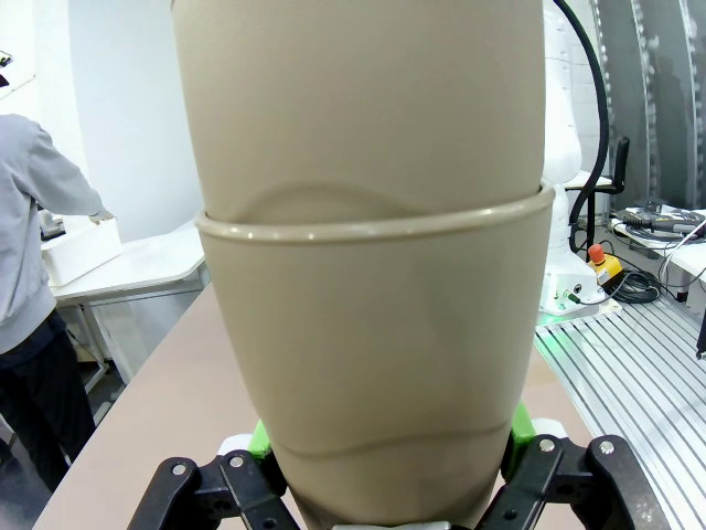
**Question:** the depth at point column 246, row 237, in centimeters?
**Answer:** Depth: 6.5 cm.

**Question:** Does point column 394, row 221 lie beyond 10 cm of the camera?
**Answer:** Nope

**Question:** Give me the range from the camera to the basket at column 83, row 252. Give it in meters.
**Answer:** Maybe 1.195 m.

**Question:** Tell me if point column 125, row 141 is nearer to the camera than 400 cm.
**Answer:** Yep

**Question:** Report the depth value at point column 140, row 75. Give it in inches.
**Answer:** 79.5 in.

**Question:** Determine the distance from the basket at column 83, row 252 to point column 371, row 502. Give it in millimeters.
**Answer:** Somewhere around 1479 mm.

